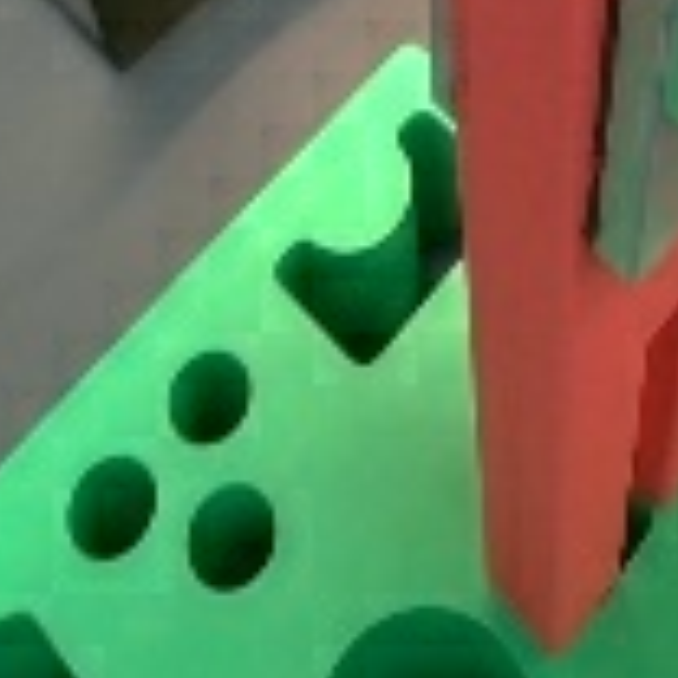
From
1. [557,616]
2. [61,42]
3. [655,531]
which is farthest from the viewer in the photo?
[61,42]

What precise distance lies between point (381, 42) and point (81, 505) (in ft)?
0.60

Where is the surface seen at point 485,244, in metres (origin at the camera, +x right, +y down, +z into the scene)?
(0.023, -0.011, 0.157)

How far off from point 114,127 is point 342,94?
8.3 centimetres

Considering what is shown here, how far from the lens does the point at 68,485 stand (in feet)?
0.88

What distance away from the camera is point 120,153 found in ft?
1.25

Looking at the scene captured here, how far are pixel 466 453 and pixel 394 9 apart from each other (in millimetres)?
181

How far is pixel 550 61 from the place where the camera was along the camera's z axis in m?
0.12

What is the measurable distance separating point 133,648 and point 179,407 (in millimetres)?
52

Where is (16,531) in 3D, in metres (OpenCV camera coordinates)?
(-0.078, 0.035, 0.265)

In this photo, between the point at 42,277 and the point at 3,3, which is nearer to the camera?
the point at 42,277

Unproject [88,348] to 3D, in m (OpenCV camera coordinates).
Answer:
(-0.079, 0.002, 0.347)

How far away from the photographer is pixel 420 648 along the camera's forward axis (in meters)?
0.25

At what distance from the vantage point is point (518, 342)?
16.4 centimetres

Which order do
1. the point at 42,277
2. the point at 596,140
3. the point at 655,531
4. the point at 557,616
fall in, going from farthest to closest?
the point at 42,277
the point at 655,531
the point at 557,616
the point at 596,140

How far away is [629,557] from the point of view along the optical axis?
0.26 metres

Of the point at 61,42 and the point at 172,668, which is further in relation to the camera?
the point at 61,42

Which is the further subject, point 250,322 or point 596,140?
point 250,322

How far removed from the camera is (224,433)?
29.8 centimetres

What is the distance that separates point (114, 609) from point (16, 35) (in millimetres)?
222

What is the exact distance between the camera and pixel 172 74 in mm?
394

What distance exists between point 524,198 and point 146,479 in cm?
15.6

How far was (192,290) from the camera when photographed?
0.29 m
